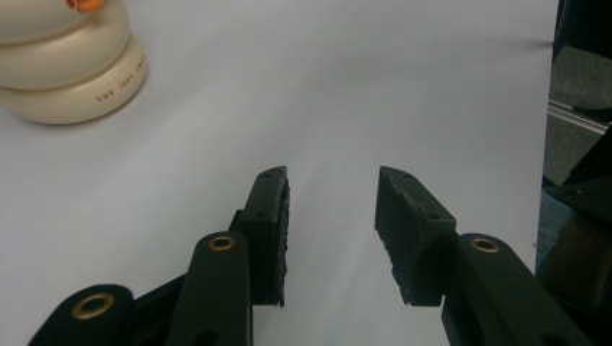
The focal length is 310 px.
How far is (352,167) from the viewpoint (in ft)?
0.75

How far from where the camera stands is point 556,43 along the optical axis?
337mm

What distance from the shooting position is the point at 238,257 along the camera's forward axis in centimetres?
6.6

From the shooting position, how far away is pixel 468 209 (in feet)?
0.71

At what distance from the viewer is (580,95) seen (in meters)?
1.14

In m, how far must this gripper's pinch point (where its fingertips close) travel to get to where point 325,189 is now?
0.10

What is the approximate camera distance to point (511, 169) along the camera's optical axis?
0.24m

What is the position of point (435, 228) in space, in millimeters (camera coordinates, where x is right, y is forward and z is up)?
(30, 74, -13)

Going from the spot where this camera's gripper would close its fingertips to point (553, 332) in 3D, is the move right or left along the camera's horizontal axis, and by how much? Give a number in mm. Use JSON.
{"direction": "right", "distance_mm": 29}

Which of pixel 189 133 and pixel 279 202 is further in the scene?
pixel 189 133

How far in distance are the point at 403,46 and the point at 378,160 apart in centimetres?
14.4

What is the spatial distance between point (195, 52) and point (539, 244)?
0.38 m

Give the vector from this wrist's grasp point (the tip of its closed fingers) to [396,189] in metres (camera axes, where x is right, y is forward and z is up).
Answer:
(0.016, -0.023, 0.003)

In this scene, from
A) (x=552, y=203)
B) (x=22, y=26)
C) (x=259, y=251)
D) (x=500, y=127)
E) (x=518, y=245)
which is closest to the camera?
(x=259, y=251)

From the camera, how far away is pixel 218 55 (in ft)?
0.92

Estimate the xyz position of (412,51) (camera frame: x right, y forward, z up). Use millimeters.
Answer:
(104, 306, 120)

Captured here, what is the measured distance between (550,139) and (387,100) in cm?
105.2

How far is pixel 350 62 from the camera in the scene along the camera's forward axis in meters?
0.29

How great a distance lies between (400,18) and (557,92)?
1152 mm

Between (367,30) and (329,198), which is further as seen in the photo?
(367,30)

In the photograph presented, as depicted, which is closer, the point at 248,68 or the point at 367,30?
the point at 248,68

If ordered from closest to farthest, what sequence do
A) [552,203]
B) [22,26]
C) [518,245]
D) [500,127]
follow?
[22,26] < [518,245] < [500,127] < [552,203]

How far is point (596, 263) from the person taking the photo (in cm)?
28.4

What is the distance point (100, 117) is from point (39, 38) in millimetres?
69

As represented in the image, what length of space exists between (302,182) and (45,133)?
0.19 metres

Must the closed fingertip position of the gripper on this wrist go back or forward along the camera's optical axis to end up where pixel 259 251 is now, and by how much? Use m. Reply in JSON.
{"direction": "back", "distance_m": 0.038}

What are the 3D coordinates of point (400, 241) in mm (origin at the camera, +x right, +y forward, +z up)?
(25, 84, -18)
